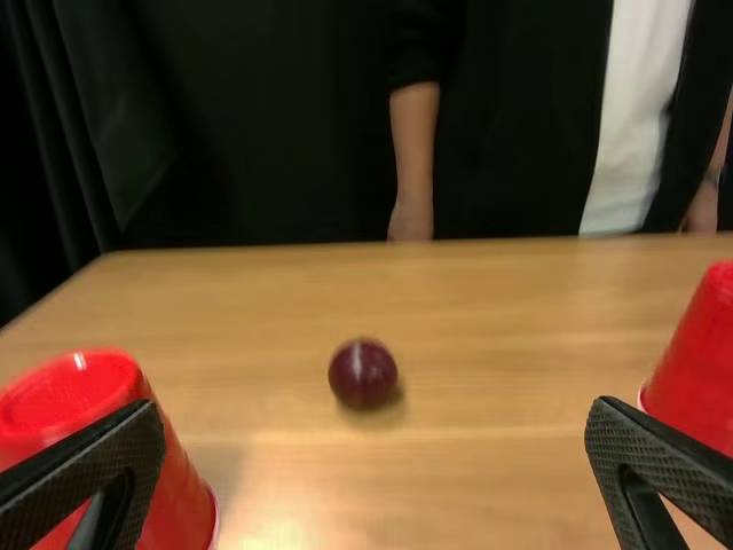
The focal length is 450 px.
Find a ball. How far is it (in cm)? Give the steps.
Location: (363, 371)
Opposite edges: (332, 391), (394, 360)
Size in pixels = √((394 − 332)² + (391 − 360)²) = 69 px
True size ≈ 5.2 cm
Distance from the camera = focal length × true size ÷ size in pixels = 450 × 5.2 ÷ 69 = 33.9 cm
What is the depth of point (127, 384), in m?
0.206
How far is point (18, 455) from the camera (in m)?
0.180
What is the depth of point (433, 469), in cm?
29.0
